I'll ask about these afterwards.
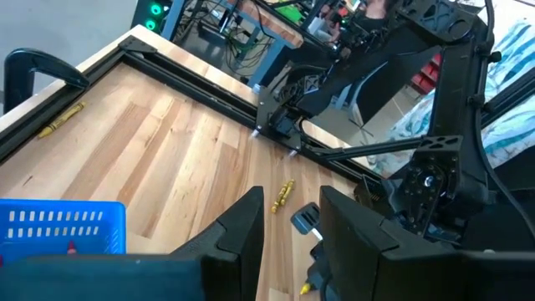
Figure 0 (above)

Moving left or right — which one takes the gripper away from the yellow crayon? Right.
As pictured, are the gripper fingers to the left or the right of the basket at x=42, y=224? Right.
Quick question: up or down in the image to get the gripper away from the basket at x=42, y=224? Up.
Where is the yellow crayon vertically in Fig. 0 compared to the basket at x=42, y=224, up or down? Up.
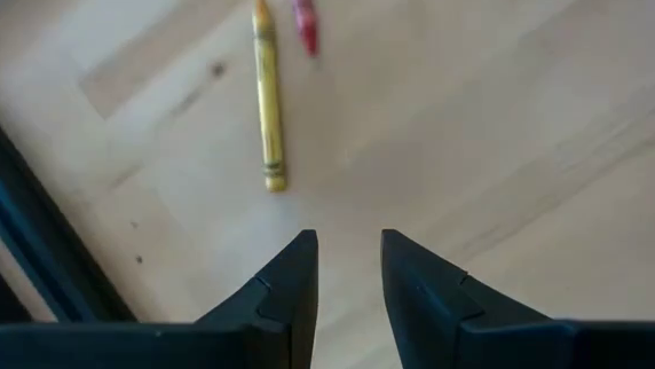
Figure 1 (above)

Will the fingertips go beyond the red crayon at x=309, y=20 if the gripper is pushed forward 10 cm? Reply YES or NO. YES.
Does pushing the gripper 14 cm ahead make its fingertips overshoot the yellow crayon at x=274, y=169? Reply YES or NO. YES.
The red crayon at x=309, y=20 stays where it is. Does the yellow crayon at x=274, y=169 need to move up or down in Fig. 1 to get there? Up.
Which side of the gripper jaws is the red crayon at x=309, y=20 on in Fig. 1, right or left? Left.
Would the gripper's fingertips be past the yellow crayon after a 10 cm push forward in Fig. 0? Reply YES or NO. NO.
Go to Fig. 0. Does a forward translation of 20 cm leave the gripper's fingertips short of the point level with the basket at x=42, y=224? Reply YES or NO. NO.
